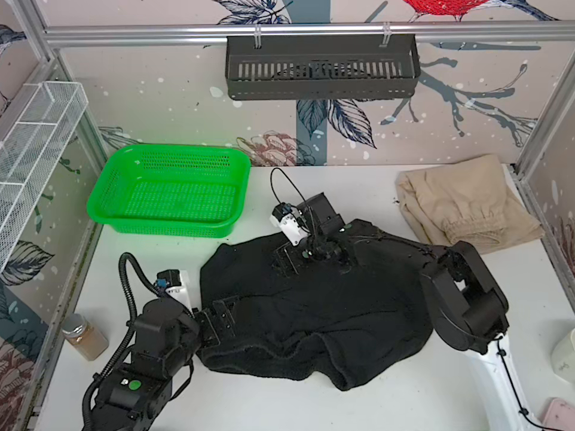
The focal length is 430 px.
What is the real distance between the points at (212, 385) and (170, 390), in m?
0.263
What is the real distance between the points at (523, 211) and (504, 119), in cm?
24.8
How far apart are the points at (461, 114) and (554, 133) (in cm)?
24.3
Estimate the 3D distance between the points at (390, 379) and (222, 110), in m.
0.750
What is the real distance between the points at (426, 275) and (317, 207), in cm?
29.3
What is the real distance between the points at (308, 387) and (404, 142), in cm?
70.4
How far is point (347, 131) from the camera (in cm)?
119.2
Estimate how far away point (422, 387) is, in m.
0.852
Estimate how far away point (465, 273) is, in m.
0.635
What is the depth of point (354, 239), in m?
0.742
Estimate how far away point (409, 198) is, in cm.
113.2
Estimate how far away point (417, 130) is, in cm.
118.3
